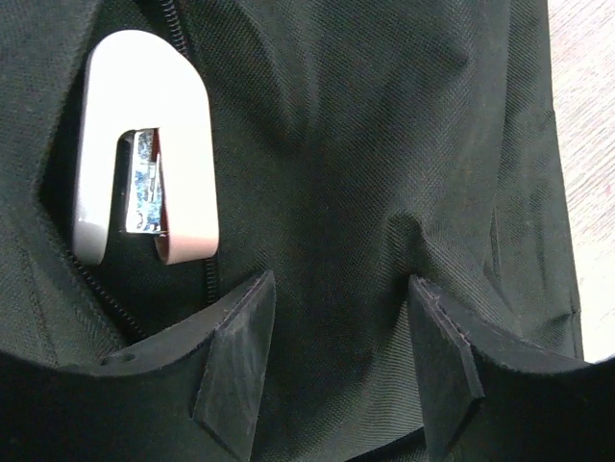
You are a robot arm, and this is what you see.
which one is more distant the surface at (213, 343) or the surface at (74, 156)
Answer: the surface at (74, 156)
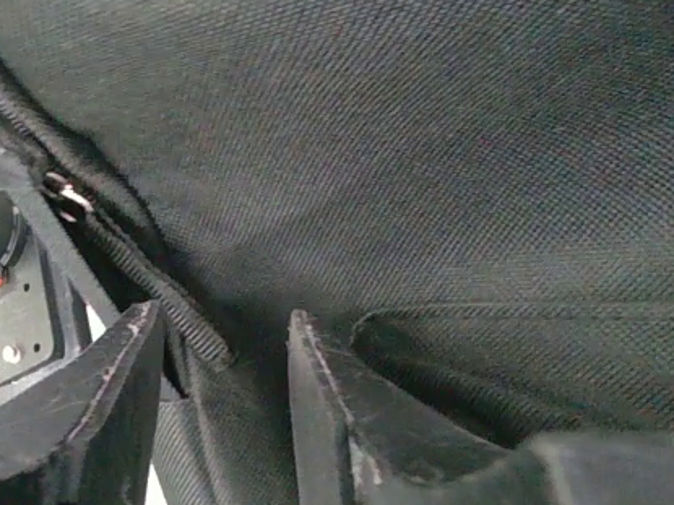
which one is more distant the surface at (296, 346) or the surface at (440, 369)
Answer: the surface at (440, 369)
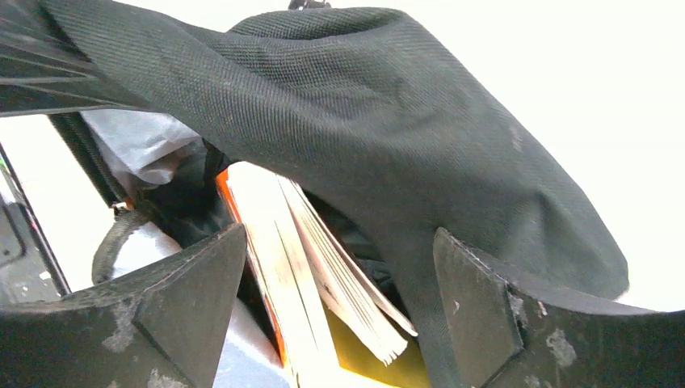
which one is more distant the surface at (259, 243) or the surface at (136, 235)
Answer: the surface at (136, 235)
